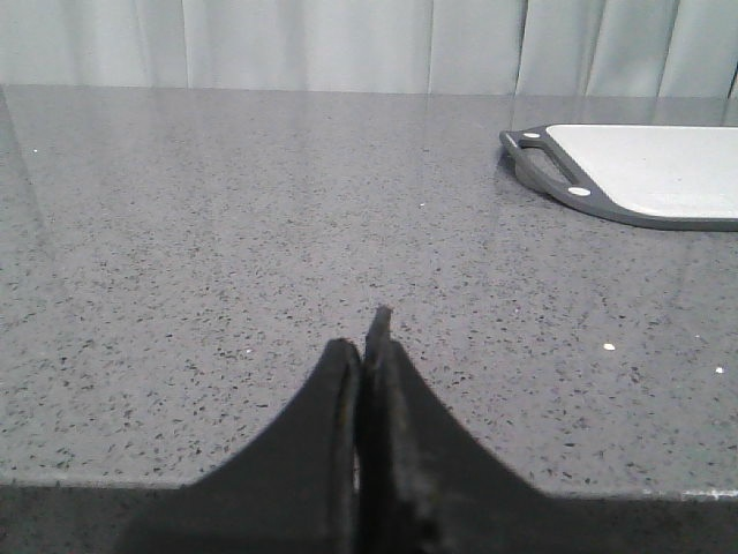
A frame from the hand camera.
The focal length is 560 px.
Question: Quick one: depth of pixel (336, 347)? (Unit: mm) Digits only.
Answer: 118

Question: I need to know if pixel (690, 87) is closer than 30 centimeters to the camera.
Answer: No.

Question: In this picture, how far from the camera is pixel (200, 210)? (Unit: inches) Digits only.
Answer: 15.2

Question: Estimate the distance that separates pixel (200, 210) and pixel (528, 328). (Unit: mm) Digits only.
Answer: 235

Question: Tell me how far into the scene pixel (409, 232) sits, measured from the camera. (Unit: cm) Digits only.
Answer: 35.8

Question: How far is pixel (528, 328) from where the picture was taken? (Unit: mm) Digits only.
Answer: 264

